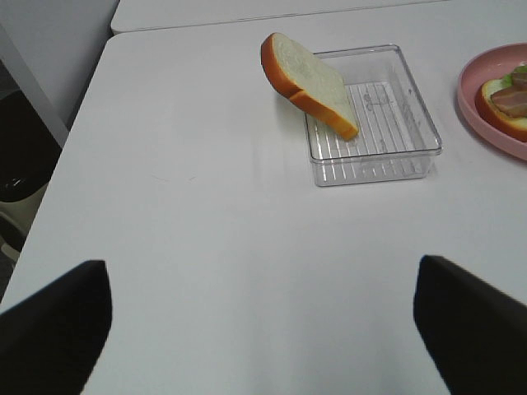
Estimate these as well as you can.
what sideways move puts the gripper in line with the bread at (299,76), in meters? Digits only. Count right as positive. 0.046
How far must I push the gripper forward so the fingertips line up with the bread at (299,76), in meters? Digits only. 0.350
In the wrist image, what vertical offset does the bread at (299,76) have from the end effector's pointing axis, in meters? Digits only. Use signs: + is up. 0.021
